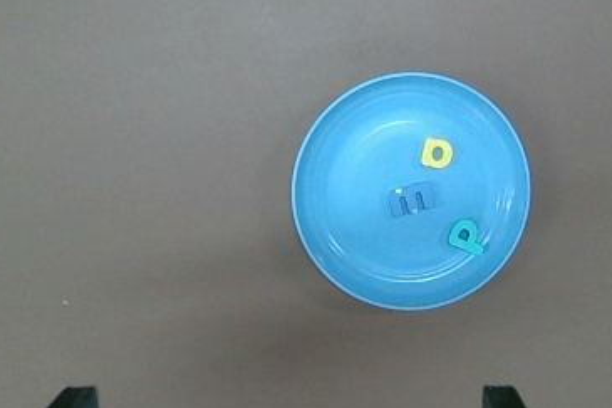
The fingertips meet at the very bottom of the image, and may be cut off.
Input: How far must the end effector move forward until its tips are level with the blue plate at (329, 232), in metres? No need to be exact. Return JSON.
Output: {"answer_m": 0.38}
